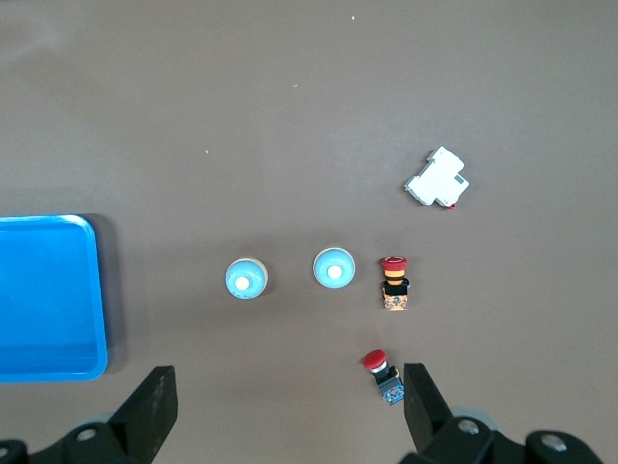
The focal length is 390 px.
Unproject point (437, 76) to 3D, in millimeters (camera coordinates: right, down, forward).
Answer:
(189, -229, 562)

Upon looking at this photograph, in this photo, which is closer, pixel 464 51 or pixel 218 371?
pixel 464 51

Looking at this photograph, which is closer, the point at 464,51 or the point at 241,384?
the point at 464,51

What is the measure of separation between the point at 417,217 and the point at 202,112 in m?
0.364

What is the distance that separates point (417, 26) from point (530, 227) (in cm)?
34.3

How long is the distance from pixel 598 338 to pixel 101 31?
0.897 m

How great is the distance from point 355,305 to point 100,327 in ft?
1.301

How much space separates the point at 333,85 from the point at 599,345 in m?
0.574

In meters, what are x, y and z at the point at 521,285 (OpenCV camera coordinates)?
(0.328, 0.083, 0.588)

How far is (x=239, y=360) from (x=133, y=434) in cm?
53.6

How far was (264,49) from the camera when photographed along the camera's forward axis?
0.572 metres

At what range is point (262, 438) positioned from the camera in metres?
0.641

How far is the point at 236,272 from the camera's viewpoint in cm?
56.6

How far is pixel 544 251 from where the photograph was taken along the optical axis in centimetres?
58.1

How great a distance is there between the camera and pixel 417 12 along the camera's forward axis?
0.554 m

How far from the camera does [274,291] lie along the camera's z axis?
61.2 cm

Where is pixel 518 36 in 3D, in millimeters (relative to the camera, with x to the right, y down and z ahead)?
(304, -284, 550)

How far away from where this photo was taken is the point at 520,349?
1.966 feet

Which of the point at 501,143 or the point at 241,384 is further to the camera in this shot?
the point at 241,384

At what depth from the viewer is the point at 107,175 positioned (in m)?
0.606

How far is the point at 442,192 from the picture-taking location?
54.8 centimetres
